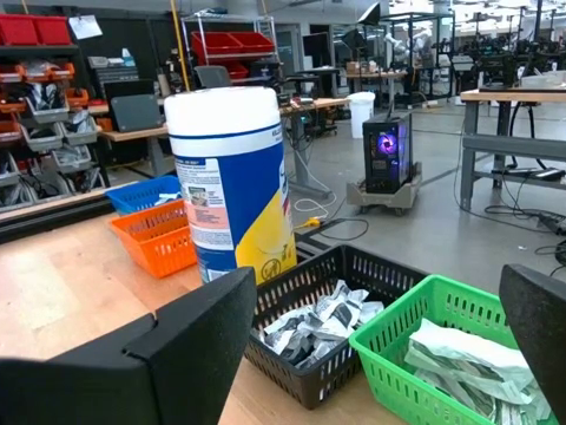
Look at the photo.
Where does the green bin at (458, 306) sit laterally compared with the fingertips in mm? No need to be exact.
86 to the right
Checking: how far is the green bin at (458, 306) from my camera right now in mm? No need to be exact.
315
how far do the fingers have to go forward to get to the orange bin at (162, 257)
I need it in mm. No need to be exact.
302
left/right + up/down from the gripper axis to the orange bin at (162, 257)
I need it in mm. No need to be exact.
220 to the left, 149 down
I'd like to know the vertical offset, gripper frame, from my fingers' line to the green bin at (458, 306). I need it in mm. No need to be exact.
127 down
